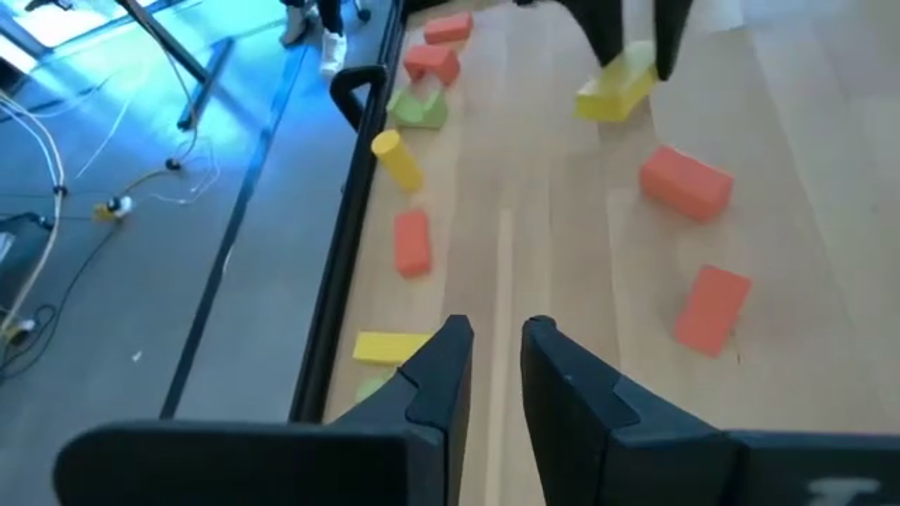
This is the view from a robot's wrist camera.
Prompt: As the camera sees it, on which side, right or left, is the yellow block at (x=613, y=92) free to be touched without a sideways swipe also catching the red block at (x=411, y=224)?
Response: right

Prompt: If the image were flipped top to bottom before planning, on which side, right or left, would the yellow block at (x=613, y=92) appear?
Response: right

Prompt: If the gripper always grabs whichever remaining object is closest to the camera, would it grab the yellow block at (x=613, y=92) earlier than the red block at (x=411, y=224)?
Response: yes

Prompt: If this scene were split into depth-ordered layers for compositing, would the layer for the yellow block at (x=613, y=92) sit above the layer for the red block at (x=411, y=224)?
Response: yes

